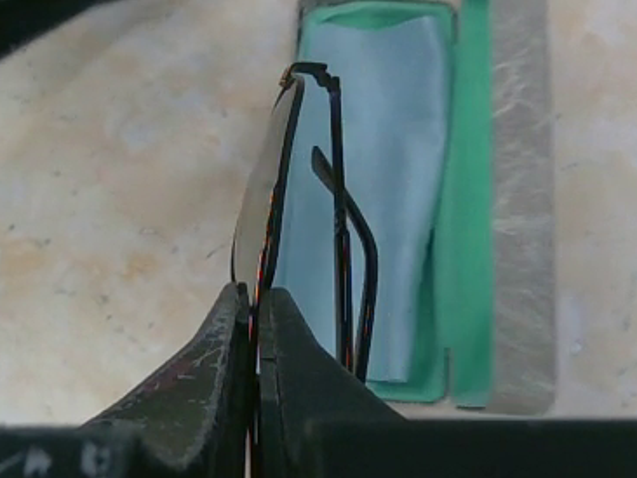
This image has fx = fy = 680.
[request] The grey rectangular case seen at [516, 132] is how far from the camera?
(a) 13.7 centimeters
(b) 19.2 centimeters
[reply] (b)
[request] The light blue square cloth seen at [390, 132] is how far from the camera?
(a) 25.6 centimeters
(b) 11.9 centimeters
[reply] (a)
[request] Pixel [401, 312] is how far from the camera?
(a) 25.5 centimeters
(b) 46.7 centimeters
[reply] (a)
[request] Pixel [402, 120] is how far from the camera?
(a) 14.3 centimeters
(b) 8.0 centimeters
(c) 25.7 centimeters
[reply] (c)
